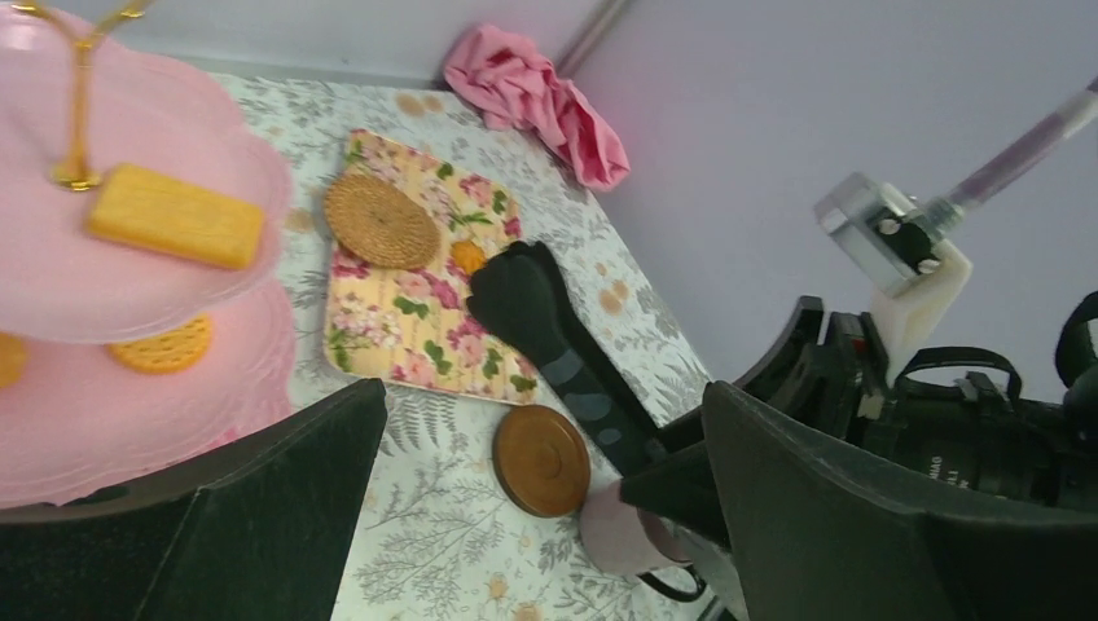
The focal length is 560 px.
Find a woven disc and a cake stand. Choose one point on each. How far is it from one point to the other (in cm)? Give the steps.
Woven disc: pixel (382, 227), depth ~ 54.4 cm
Cake stand: pixel (101, 423), depth ~ 26.5 cm
Difference in the image plane ~ 14.8 cm
Depth difference = 54.4 - 26.5 = 27.9 cm
Distance = sqrt(difference in the image plane**2 + depth difference**2) = sqrt(14.8**2 + 27.9**2) = 31.6 cm
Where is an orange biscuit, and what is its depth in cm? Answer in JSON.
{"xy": [166, 352], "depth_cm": 28.7}
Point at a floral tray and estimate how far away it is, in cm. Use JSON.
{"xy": [405, 337], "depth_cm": 51.5}
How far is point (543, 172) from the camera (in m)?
0.80
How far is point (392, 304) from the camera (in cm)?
52.4
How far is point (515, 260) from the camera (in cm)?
25.9
